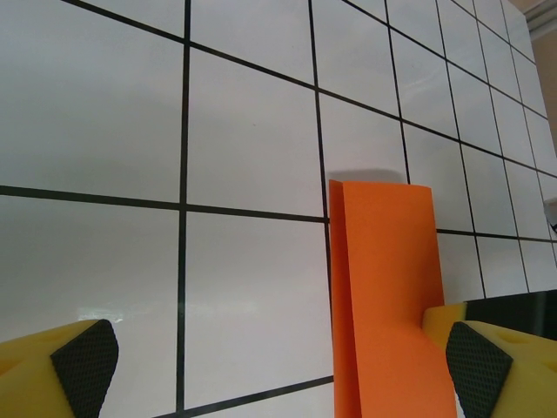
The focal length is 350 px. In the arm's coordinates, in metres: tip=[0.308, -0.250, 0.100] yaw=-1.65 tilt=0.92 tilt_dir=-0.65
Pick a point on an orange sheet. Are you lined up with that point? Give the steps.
Orange sheet: at (392, 372)
Going straight down, the gripper lands at: (170, 323)
Error right in the image ≈ 0.149 m
Error up in the image ≈ -0.035 m
Image right, in the arm's axes = (cos(yaw), sin(yaw)) = (cos(-1.65), sin(-1.65)) = (-0.079, -0.997)
Image up, in the arm's axes = (-sin(yaw), cos(yaw)) = (0.997, -0.079)
Move = error right * image right + error up * image up = 0.149 * (-0.079, -0.997) + (-0.035) * (0.997, -0.079) = (-0.047, -0.146) m
Target = tip + move = (0.308, -0.250) + (-0.047, -0.146) = (0.261, -0.396) m
Distance to move = sqrt((-0.047)^2 + (-0.146)^2) = 0.153 m
Lined up (within 0.02 m)? 0.153 >= 0.02, so no
